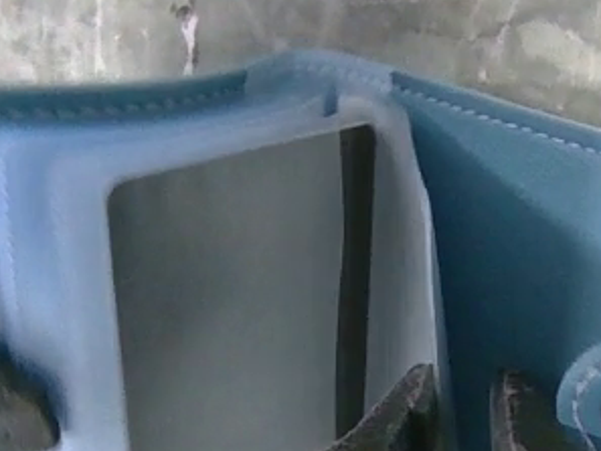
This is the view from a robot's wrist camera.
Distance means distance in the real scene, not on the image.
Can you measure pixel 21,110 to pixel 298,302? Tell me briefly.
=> The distance is about 50 millimetres.
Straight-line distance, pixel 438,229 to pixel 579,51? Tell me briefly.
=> About 40 millimetres.
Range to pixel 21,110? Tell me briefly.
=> About 136 millimetres from the camera.
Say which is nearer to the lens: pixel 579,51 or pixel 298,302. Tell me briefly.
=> Should be pixel 579,51.
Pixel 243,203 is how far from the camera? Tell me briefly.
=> That's 140 millimetres.
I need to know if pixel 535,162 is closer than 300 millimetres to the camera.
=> Yes
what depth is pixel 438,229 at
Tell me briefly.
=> Roughly 151 millimetres.
